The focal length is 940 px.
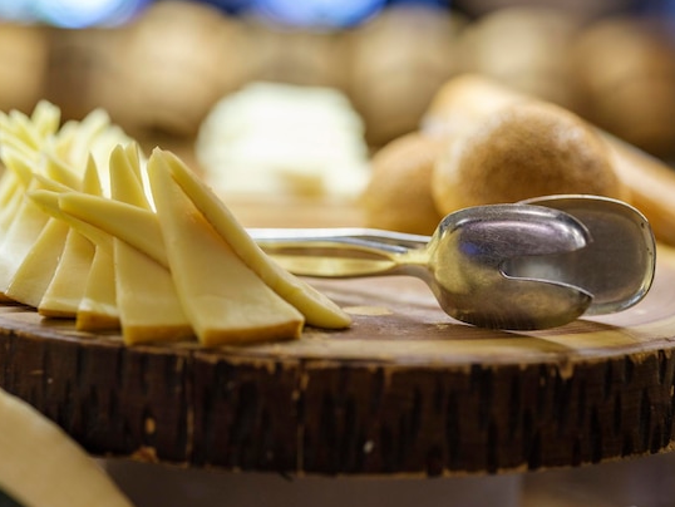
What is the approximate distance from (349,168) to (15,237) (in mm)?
869

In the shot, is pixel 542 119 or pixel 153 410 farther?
pixel 542 119

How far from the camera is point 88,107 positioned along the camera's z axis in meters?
2.16

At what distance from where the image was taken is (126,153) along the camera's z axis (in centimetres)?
49

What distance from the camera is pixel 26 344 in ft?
1.39

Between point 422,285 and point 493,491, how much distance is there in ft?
0.44

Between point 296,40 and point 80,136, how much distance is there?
1597 millimetres

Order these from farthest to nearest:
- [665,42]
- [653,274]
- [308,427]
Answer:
[665,42]
[653,274]
[308,427]

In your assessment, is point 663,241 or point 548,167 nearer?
point 548,167

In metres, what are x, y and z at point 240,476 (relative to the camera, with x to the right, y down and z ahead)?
(-0.05, 0.12, 0.52)

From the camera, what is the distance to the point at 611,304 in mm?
489

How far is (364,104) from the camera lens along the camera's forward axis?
218 cm

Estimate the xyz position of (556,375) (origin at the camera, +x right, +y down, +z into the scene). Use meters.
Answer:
(0.10, 0.05, 0.41)

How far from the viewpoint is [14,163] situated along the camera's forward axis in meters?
0.58

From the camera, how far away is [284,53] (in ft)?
7.13

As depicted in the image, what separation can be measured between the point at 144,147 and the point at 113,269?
5.58ft

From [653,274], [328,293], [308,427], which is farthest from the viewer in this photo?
[328,293]

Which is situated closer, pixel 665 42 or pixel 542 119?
pixel 542 119

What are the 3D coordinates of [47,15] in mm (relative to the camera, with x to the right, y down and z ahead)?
(-708, -579, 2270)

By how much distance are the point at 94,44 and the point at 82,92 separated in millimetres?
128

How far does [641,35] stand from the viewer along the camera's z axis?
6.84 feet

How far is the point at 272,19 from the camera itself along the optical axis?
2307mm

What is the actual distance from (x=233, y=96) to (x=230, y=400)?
5.89ft
